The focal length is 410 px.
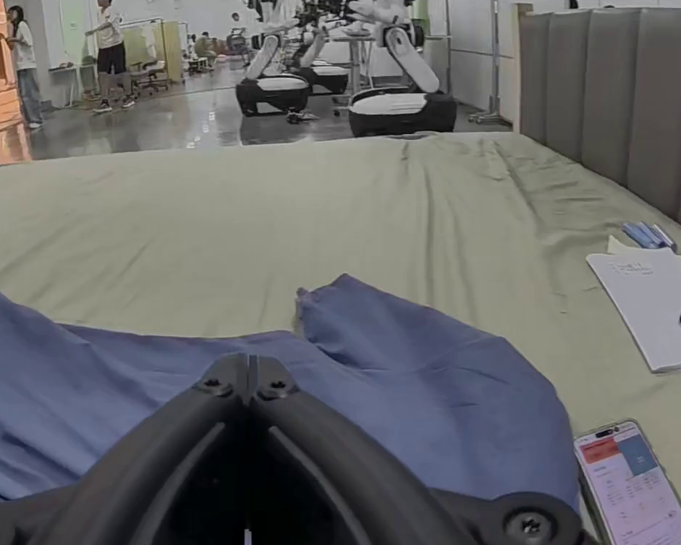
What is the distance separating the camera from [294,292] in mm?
478

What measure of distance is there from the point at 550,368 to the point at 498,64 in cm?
341.1

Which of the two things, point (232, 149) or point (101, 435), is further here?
point (232, 149)

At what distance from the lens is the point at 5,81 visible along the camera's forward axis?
5257 mm

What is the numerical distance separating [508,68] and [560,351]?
10.684 ft

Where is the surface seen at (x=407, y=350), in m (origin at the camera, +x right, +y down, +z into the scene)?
(0.064, 0.073, 0.383)

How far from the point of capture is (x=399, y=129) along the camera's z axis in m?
2.514

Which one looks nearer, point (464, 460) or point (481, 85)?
point (464, 460)

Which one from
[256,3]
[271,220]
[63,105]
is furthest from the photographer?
[63,105]

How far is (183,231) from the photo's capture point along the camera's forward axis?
0.606 metres

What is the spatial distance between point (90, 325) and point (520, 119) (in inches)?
46.39

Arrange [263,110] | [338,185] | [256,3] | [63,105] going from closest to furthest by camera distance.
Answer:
[338,185], [256,3], [263,110], [63,105]

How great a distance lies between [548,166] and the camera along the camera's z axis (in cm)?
84.2

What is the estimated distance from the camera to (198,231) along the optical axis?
60.7 centimetres

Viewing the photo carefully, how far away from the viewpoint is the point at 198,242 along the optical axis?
57.8 centimetres

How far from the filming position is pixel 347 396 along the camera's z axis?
13.38 inches

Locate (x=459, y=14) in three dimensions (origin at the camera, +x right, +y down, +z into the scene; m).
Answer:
(1.299, -2.408, 3.446)

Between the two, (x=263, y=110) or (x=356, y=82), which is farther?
(x=356, y=82)

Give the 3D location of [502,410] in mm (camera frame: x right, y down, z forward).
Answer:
(129, 111, 307)

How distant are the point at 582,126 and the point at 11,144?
567.2 cm

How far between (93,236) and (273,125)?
10.613ft

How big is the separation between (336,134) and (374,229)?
2.680 metres

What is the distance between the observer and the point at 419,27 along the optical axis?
2385 millimetres
